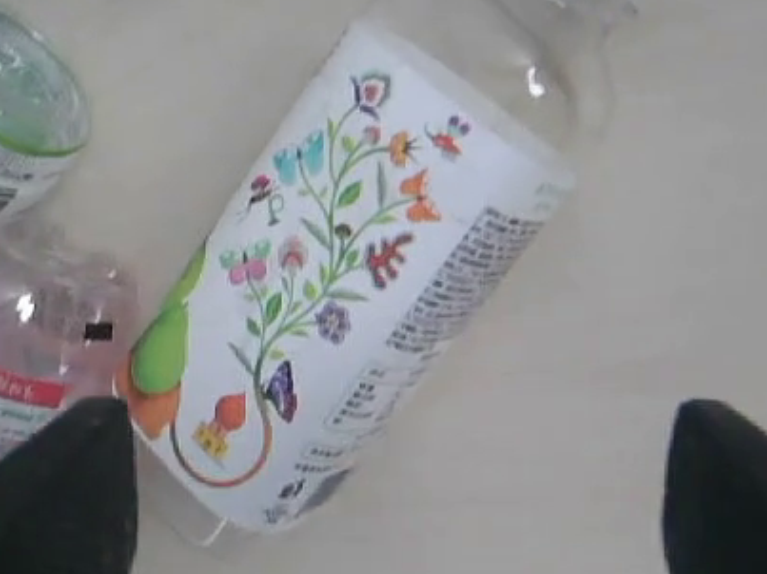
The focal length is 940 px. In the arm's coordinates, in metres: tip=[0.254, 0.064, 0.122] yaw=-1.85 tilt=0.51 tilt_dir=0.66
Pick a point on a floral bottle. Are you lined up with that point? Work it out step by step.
Floral bottle: pixel (364, 246)
Spot straight below the gripper: (602, 304)
Offset right in the picture ≈ -0.041 m
Offset up in the picture ≈ 0.017 m
Picture right, in the arm's axes = (cos(yaw), sin(yaw)) = (cos(-1.85), sin(-1.85)) = (-0.276, -0.961)
Picture up, in the arm's axes = (-sin(yaw), cos(yaw)) = (0.961, -0.276)
Move = offset right * picture right + offset up * picture up = -0.041 * (-0.276, -0.961) + 0.017 * (0.961, -0.276) = (0.028, 0.035) m
New position = tip + move = (0.254, 0.064) + (0.028, 0.035) = (0.282, 0.099) m
Length of the move = sqrt(0.028^2 + 0.035^2) = 0.045 m
Lined up (within 0.02 m)? 0.045 >= 0.02, so no
